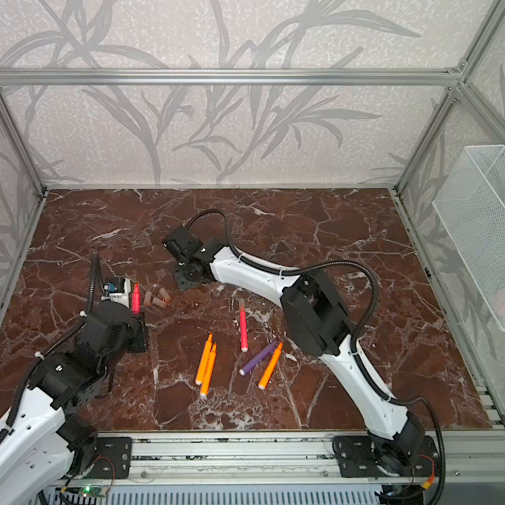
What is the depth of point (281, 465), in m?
0.74
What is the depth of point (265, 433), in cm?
79.3
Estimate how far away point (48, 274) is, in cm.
103.4
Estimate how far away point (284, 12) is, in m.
0.87
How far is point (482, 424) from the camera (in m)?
0.80
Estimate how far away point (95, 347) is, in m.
0.58
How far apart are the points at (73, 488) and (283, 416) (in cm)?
43.5
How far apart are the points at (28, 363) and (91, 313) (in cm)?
41.5
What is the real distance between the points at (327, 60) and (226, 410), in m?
0.87
